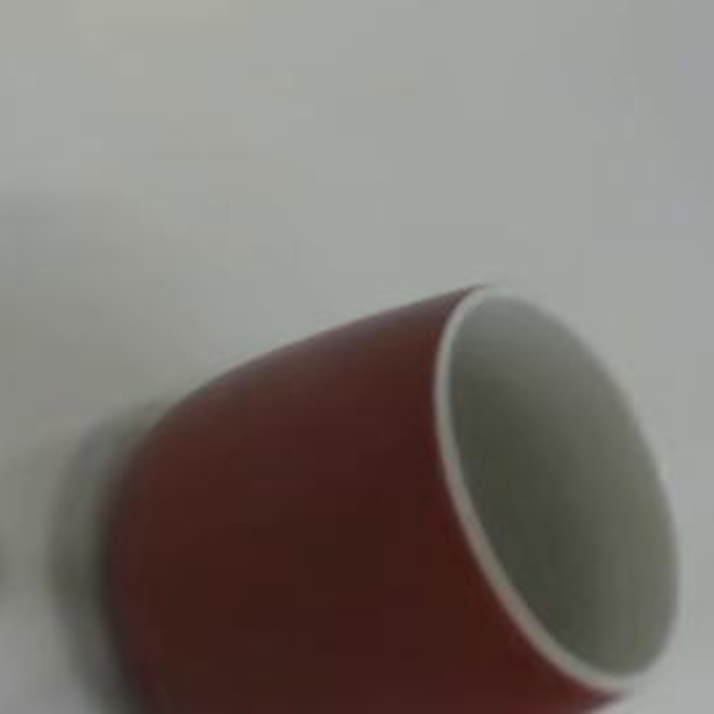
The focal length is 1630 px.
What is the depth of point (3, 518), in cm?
30.4
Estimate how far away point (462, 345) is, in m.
0.290
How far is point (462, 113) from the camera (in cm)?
50.3
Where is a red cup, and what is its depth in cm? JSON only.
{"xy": [395, 536], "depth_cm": 26.4}
